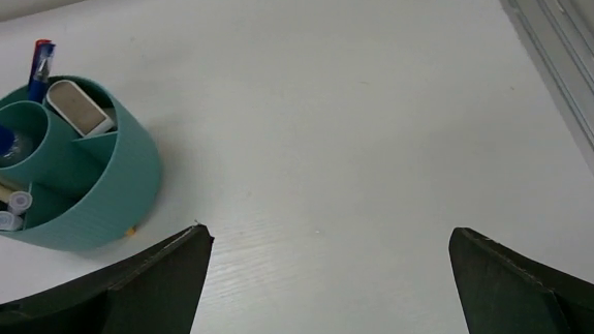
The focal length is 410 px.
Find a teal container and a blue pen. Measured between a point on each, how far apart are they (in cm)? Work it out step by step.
Teal container: pixel (67, 221), depth ≈ 31.3 cm
Blue pen: pixel (37, 87), depth ≈ 34.3 cm
Difference across the image ≈ 12.0 cm
Depth difference = 34.3 − 31.3 = 3.0 cm
Total distance = √(difference across the image² + depth difference²) = √(12.0² + 3.0²) = 12.4 cm
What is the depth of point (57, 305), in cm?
7.6
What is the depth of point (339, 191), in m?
0.390
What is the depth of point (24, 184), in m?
0.322
